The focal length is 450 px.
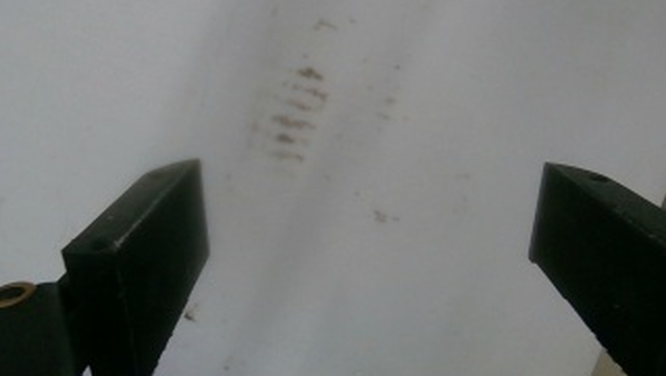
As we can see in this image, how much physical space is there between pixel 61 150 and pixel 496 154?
28.8cm

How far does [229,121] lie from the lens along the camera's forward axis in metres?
0.29

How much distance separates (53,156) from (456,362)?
0.30 m

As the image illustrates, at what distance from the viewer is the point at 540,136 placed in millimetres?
285

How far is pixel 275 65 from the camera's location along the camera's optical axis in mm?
291

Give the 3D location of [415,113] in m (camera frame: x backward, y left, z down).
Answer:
(-0.288, -0.052, -0.048)

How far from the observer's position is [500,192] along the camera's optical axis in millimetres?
289

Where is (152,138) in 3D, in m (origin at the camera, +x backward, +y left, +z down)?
(-0.297, 0.120, -0.033)

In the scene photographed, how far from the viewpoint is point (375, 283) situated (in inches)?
11.63

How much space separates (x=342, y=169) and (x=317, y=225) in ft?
0.13

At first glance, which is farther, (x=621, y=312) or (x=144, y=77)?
(x=144, y=77)

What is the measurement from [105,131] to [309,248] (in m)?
0.16

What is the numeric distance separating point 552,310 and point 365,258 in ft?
0.40

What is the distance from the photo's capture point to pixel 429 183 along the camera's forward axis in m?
0.29

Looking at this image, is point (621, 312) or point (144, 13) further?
point (144, 13)

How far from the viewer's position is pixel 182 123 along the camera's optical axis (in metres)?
0.30

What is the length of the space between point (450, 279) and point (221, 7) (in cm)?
23.1

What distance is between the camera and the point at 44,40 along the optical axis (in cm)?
29.7

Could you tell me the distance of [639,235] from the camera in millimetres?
73

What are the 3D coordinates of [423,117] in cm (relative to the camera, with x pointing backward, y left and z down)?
(-28.8, -5.8, -4.5)
